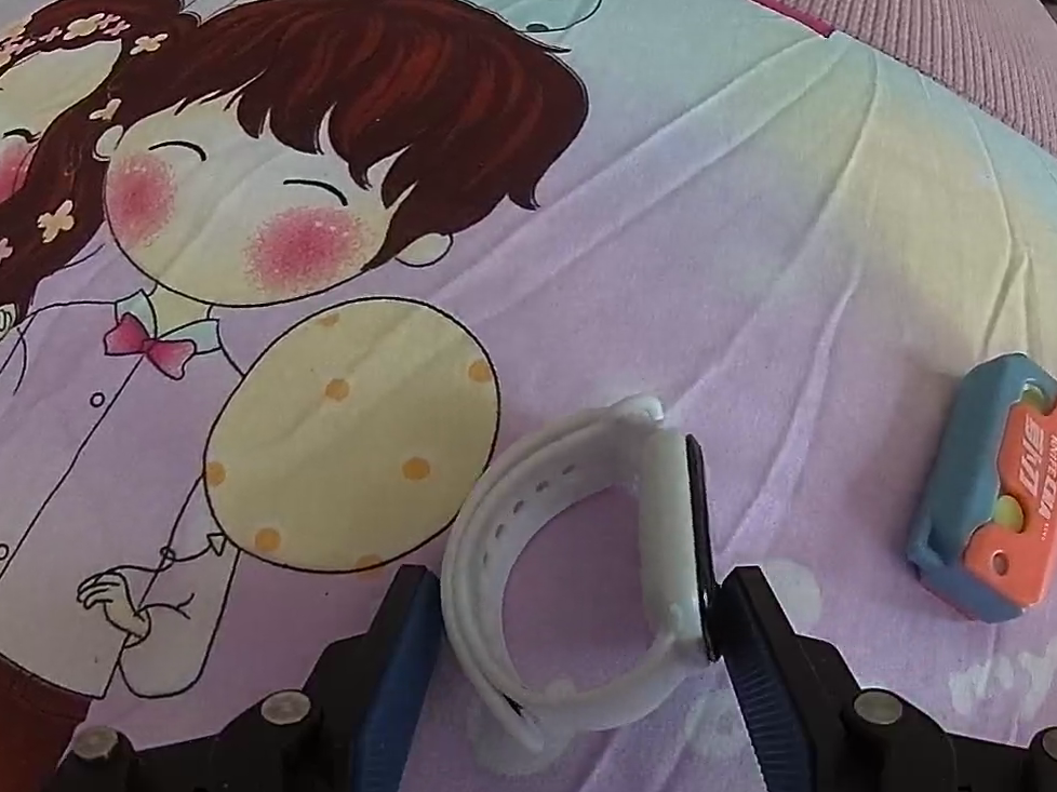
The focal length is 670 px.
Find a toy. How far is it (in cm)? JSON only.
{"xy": [988, 525], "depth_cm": 13.0}
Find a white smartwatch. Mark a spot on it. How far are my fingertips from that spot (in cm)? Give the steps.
Where the fingertips would meet: at (573, 587), depth: about 13.1 cm
White smartwatch: at (621, 446), depth: about 13.1 cm
Ahead = object depth - fingertip depth = 13.1 - 13.1 = 0.0 cm
Right of the fingertips: about 1.0 cm
Down from the fingertips: about -2.8 cm
Straight-line distance = sqrt(ahead^2 + right^2 + down^2) = sqrt(0.0^2 + 1.0^2 + (-2.8)^2) = 3.0 cm
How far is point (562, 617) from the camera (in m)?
0.125
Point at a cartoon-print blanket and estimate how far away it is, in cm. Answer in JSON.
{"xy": [147, 316], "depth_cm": 13.7}
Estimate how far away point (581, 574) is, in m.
0.129
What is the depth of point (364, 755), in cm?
7.2
